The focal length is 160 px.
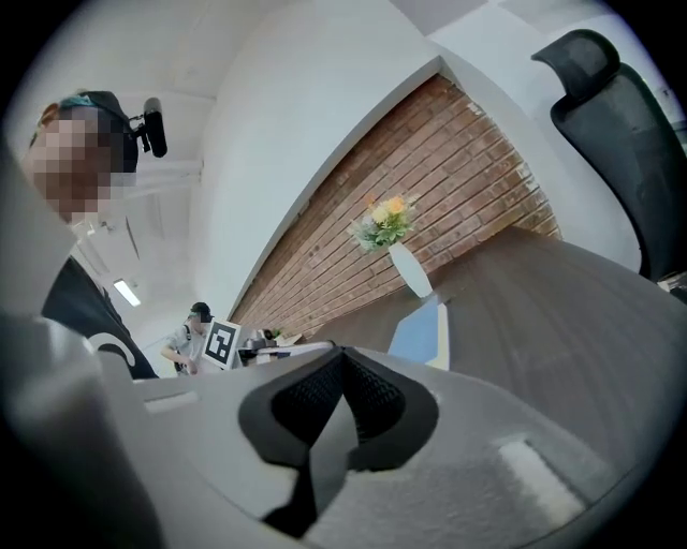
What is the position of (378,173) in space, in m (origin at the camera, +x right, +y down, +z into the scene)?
(0.150, -0.439, 0.649)

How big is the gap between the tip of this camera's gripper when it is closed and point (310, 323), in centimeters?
123.1

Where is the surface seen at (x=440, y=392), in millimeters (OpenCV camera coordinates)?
(40, 51, 53)

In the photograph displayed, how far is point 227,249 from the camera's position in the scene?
135.6 cm

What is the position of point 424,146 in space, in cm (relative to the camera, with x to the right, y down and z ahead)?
(32.2, -50.5, 51.8)

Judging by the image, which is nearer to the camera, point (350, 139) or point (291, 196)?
point (350, 139)

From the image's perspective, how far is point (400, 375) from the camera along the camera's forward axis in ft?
0.226

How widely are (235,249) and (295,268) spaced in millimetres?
638

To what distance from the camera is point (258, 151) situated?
0.781m

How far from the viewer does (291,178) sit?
2.379 ft

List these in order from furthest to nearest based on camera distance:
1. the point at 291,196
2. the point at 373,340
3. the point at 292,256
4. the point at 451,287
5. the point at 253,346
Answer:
1. the point at 292,256
2. the point at 291,196
3. the point at 373,340
4. the point at 451,287
5. the point at 253,346

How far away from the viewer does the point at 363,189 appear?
707 mm

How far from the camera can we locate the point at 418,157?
54.7 centimetres

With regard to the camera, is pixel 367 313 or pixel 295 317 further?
pixel 295 317

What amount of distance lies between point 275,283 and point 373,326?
1013 millimetres

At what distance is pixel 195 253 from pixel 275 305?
6.746ft

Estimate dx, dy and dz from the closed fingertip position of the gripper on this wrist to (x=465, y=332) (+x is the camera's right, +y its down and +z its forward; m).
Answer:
(0.239, 0.064, 0.152)

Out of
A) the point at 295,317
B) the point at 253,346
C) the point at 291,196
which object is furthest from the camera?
the point at 295,317

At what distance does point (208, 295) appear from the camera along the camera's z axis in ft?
7.940

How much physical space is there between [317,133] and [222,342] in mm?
809

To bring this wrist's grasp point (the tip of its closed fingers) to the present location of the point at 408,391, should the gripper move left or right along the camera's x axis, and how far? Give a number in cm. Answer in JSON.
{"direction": "right", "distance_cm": 3.4}

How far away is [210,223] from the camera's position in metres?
1.418

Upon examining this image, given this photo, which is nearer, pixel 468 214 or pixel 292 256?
pixel 468 214

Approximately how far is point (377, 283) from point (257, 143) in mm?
1105

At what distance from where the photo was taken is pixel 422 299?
0.514 meters

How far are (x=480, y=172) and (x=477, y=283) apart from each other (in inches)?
17.80

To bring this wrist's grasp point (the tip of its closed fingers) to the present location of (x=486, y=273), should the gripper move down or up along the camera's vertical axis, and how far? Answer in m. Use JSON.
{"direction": "up", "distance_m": 0.047}
